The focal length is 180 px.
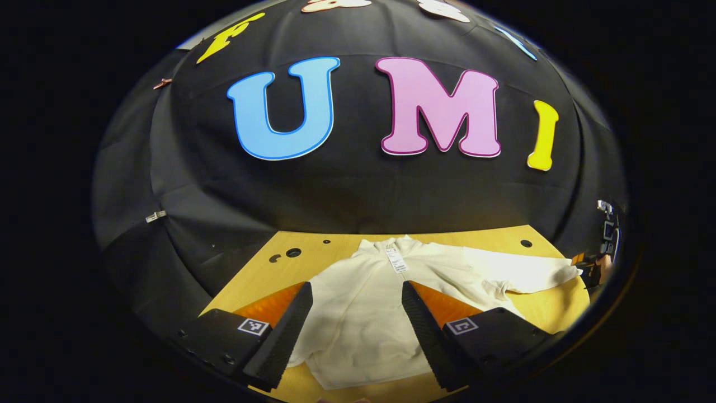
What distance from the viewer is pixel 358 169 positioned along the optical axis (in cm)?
46.8

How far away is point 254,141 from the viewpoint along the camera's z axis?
410mm

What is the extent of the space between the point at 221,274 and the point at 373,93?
93.1 centimetres

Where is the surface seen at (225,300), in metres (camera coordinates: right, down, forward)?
(-0.356, 0.289, 0.319)

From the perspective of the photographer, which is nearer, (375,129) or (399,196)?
(375,129)

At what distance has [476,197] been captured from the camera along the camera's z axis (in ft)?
1.579

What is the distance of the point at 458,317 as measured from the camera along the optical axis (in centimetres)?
7.9

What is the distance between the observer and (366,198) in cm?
52.6

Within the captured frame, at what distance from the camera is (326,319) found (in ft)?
0.974

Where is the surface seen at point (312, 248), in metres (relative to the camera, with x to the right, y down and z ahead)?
(-0.147, 0.158, 0.564)

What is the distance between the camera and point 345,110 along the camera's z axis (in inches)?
14.81

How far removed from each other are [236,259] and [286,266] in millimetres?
346

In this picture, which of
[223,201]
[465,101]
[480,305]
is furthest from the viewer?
[223,201]

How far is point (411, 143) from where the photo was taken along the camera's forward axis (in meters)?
0.407

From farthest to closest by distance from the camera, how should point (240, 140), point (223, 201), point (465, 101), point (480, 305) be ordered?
point (223, 201) > point (240, 140) > point (465, 101) > point (480, 305)

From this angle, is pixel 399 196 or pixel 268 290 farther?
pixel 399 196

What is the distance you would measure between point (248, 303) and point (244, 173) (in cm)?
44.2

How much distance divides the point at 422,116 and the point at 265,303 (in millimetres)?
483

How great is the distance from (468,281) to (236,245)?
836 mm

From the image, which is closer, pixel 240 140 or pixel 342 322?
pixel 342 322

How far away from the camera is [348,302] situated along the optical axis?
34.3 cm

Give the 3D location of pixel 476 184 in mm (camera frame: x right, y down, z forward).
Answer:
(365, -75, 456)

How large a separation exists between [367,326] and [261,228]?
0.574m
